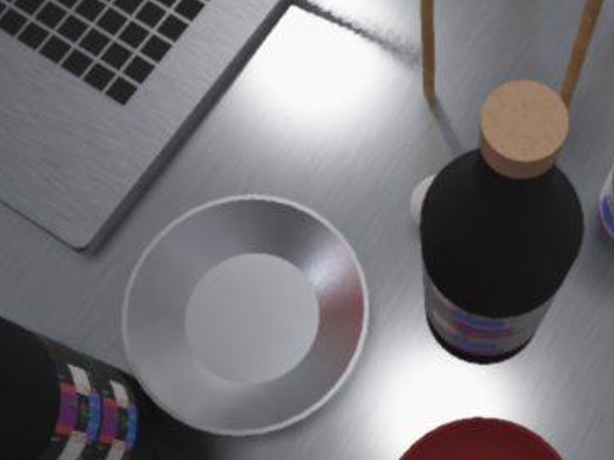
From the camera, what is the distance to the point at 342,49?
659mm

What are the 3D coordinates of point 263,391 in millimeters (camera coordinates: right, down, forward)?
(-27, 102, 588)

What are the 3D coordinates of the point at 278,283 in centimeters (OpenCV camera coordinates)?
(-1.8, 3.5, 61.1)

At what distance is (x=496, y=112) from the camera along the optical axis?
0.31 m

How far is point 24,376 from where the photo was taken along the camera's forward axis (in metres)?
0.42

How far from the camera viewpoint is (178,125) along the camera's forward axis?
644 mm

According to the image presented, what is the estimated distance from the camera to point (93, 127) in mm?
652

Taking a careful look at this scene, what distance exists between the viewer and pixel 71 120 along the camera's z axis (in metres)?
0.66

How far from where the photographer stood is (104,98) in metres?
0.66

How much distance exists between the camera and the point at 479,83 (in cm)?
63.8

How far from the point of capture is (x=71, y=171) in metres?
0.64
